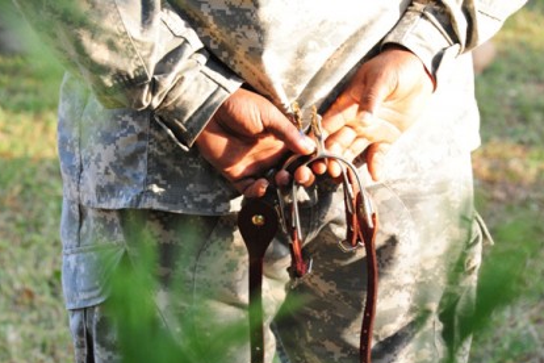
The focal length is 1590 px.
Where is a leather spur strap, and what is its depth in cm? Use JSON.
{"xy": [256, 246], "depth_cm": 179.3}
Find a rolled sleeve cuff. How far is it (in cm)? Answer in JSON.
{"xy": [196, 103], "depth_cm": 173.7}
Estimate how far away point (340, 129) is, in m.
1.789
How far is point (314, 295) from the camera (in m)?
1.949
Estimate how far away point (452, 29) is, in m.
1.859
